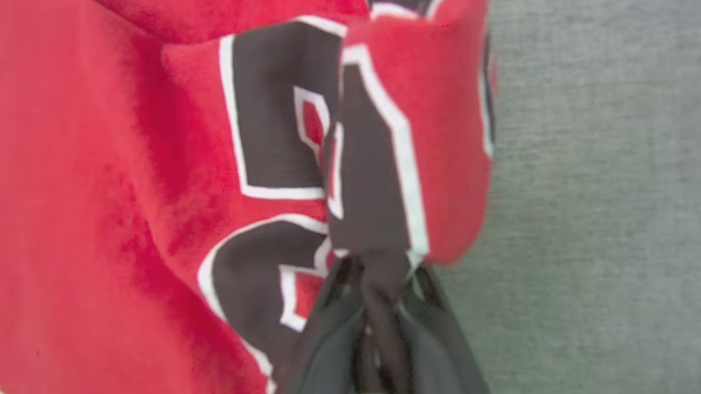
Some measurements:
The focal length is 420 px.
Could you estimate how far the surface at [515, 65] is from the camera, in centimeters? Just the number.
12.5
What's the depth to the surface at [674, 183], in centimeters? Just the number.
11.3
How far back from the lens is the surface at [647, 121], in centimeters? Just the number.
11.6
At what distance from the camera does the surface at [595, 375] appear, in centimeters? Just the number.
11.4
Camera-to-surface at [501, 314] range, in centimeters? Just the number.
12.1
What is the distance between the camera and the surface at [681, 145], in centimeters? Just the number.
11.4
